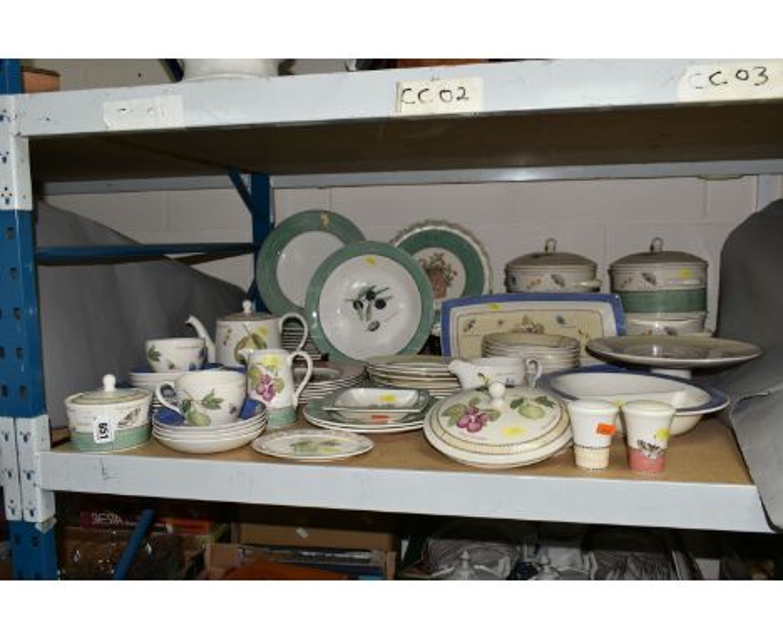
| the fruit motif plate located at (529, 318) length estimate | 0.38 m |
| true width of the decorative plate with green rim located at (368, 303) | 0.28 m |
| the white teapot measured length | 0.21 m |
| the serving bowl located at (639, 388) len | 0.34 m |
